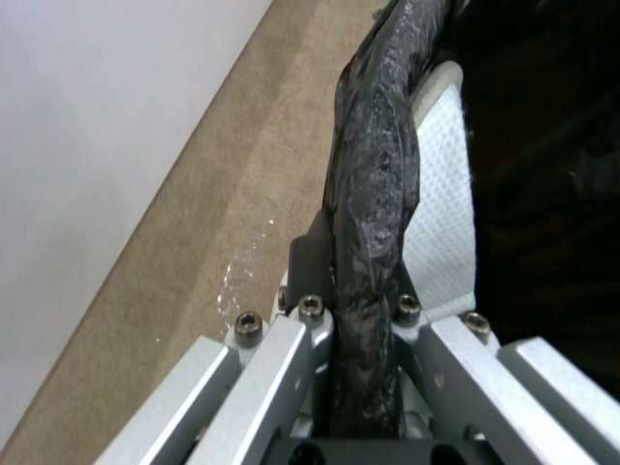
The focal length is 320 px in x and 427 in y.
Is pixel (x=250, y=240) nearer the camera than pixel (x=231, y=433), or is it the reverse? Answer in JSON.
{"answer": "pixel (x=231, y=433)"}
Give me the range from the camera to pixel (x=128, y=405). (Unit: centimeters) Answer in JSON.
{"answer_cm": 48.7}
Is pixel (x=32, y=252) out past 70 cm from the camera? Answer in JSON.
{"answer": false}
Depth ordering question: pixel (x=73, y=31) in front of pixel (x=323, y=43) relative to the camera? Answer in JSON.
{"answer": true}
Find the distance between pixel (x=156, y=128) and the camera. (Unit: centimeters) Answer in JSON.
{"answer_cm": 59.7}
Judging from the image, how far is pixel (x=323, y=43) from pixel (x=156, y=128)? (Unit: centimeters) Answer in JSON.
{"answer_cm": 62.2}
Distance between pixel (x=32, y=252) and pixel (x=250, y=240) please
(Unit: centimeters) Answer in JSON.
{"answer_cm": 34.3}
